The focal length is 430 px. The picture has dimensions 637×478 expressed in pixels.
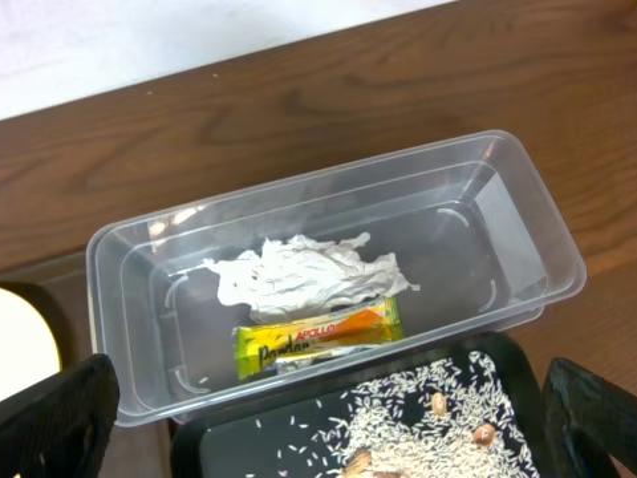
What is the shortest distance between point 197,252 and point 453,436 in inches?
9.90

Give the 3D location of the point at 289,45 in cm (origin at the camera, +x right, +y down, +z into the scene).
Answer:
(-3.3, -22.1, 49.0)

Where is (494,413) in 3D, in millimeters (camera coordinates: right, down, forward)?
(140, 139, 339)

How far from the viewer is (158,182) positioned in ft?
1.403

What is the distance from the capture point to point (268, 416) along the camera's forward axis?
343mm

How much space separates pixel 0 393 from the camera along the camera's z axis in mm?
351

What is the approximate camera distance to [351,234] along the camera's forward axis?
39.2 centimetres

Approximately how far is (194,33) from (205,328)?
29.9cm

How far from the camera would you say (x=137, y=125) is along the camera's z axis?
45.3 cm

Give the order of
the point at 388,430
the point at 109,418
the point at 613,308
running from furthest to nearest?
the point at 613,308, the point at 388,430, the point at 109,418

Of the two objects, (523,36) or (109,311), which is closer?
(109,311)

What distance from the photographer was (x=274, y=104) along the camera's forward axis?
0.461 meters

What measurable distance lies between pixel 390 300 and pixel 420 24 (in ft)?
1.117

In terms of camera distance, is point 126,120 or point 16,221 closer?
point 16,221

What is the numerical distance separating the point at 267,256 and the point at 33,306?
0.212 m

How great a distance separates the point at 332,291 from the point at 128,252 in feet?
0.525

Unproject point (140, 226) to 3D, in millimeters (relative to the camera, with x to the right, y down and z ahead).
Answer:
(-125, -9, 302)

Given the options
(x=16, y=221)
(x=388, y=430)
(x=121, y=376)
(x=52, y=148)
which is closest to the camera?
(x=121, y=376)

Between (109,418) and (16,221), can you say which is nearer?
(109,418)

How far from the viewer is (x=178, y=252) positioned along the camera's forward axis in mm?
350

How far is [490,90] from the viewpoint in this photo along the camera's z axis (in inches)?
18.27

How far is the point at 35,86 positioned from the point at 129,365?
32.4cm

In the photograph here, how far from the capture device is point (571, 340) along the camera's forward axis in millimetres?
363
